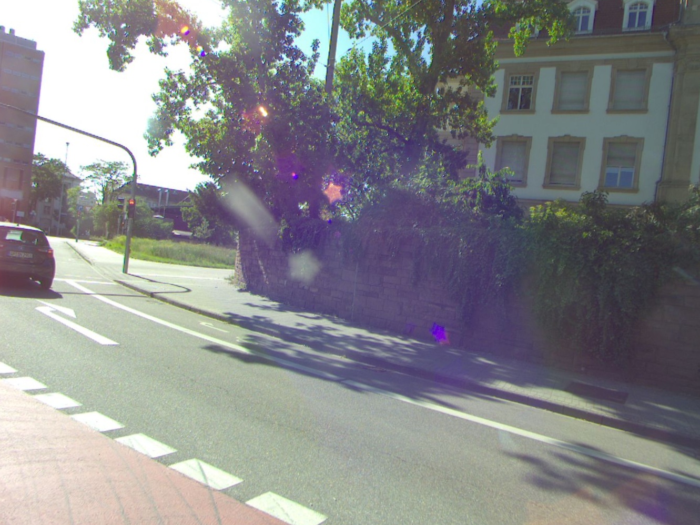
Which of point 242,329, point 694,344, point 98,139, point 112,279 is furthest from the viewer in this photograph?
point 98,139

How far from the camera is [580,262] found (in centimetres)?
958

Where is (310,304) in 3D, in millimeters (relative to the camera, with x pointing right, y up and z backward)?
(-1184, -1204, -15430)

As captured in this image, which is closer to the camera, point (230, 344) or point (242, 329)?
point (230, 344)

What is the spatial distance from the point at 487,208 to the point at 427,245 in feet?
12.2

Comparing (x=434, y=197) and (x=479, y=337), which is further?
(x=434, y=197)

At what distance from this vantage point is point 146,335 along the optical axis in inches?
353

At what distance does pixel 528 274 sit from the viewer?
1032 centimetres

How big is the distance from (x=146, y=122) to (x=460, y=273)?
11.9 m

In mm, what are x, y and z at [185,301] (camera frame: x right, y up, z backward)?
(-4570, -1057, -14602)

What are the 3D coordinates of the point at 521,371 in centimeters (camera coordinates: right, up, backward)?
(314, -190, -933)

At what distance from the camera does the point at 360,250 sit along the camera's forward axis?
13.7 metres

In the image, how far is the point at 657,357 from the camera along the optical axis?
8947 mm

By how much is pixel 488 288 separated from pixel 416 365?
2.76 m

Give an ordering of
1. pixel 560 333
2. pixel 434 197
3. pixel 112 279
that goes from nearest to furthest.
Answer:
pixel 560 333 < pixel 434 197 < pixel 112 279

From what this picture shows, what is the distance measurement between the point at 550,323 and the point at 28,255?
12.2 metres

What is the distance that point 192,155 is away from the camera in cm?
2113

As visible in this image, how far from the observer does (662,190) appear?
90.0 ft

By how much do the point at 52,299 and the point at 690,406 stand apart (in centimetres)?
1286

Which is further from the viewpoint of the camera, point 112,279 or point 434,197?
point 112,279

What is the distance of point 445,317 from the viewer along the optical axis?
11.6m

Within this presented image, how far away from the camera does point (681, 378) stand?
8.73 metres

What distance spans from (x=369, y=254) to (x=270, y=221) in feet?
34.1
